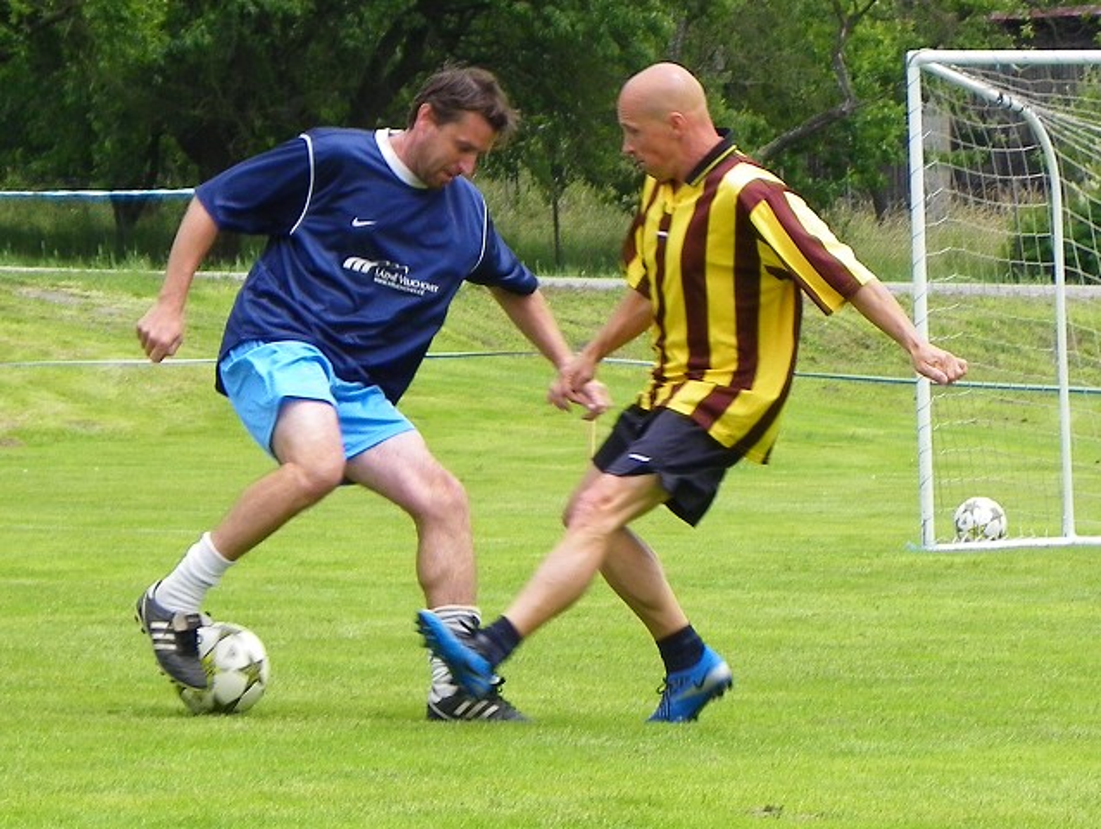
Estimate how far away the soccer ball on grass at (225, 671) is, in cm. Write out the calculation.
Endpoints: (177, 686), (266, 685)
Real span: about 25.8 cm
Span in pixels = sqrt((266 - 177)^2 + (686 - 685)^2) = 89 px
Focal length: about 4740 px
Depth = focal length * real span / span in pixels = 4740 * 25.8 / 89 = 1374.1 cm
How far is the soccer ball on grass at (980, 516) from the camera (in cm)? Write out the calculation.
Endpoints: (952, 519), (1007, 519)
Real span: about 30.7 cm
Span in pixels = 1007 - 952 = 55 px
Depth = focal length * real span / span in pixels = 4740 * 30.7 / 55 = 2645.8 cm
